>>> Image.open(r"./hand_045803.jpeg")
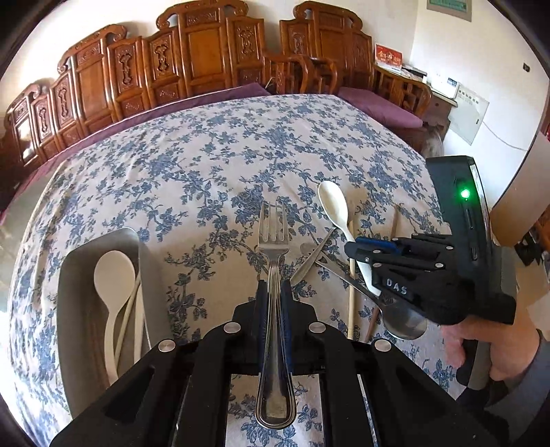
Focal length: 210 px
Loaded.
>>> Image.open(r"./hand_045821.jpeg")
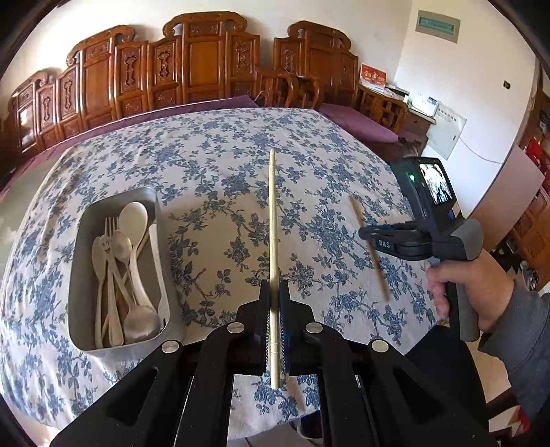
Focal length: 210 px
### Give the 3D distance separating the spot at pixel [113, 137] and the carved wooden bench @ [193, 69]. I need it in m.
Just about 0.813 metres.

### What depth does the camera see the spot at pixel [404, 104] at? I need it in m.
Its depth is about 0.960 metres.

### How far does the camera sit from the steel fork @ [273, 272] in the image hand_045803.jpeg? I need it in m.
0.137 metres.

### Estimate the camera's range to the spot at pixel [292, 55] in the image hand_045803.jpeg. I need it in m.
Roughly 0.628 metres from the viewpoint.

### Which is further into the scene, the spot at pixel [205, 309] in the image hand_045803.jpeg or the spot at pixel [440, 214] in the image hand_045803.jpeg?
It would be the spot at pixel [440, 214] in the image hand_045803.jpeg.

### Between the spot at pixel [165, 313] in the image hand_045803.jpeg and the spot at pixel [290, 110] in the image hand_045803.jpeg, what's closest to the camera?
Pretty sure it's the spot at pixel [165, 313] in the image hand_045803.jpeg.

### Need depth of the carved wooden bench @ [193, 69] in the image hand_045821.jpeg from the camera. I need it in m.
I'd say 0.911 metres.

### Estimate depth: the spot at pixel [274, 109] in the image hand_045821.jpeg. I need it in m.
0.684 metres.

